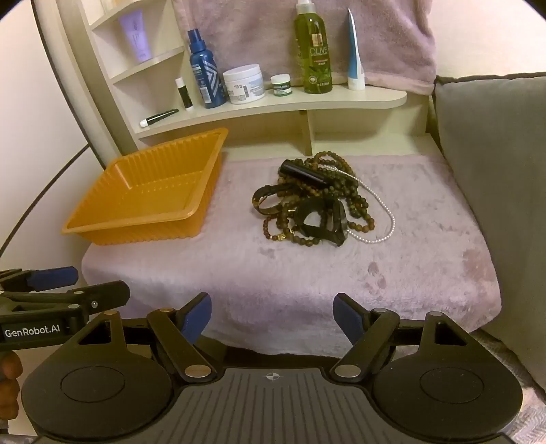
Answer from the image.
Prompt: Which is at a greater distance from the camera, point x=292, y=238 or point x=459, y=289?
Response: Point x=292, y=238

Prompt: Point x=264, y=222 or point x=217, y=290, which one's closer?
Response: Point x=217, y=290

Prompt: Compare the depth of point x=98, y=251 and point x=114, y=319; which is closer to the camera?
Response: Point x=114, y=319

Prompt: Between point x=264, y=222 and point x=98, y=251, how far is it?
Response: 29.3 cm

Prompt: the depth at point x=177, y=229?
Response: 32.4 cm

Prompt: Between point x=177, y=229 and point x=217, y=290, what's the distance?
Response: 10.4 cm

